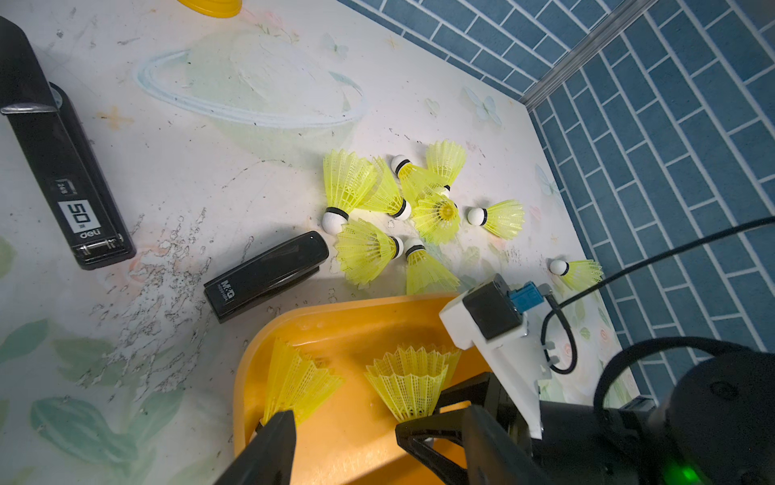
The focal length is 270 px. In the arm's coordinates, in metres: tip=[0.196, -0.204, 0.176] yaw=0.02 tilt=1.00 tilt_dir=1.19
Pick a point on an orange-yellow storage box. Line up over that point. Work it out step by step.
Orange-yellow storage box: pixel (335, 323)
Spot straight below the gripper: (287, 402)
Offset right in the picture ≈ 0.036 m
Offset up in the picture ≈ 0.056 m
Picture right, in the arm's axes = (cos(yaw), sin(yaw)) = (cos(0.02), sin(0.02)) = (1.000, 0.020)
Picture up, in the arm's axes = (-sin(yaw), cos(yaw)) = (-0.020, 1.000)
Move = offset right × picture right + offset up × picture up = 0.036 × (1.000, 0.020) + 0.056 × (-0.020, 1.000) = (0.035, 0.057) m
Goal = tip + move = (0.196, -0.204) + (0.035, 0.057) = (0.231, -0.147) m
Length of the move = √(0.035² + 0.057²) = 0.067 m
Lined up before moving (within 0.02 m)? 0.067 ≥ 0.02, so no
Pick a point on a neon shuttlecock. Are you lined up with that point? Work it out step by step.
Neon shuttlecock: pixel (407, 382)
Spot straight below the gripper: (287, 402)
Offset right in the picture ≈ 0.098 m
Offset up in the picture ≈ 0.012 m
Picture right, in the arm's axes = (cos(yaw), sin(yaw)) = (cos(0.02), sin(0.02)) = (1.000, 0.020)
Picture up, in the arm's axes = (-sin(yaw), cos(yaw)) = (-0.020, 1.000)
Move = offset right × picture right + offset up × picture up = 0.098 × (1.000, 0.020) + 0.012 × (-0.020, 1.000) = (0.098, 0.014) m
Goal = tip + move = (0.196, -0.204) + (0.098, 0.014) = (0.294, -0.190) m
Length of the move = √(0.098² + 0.014²) = 0.099 m
Lined up (within 0.02 m)? 0.099 ≥ 0.02, so no
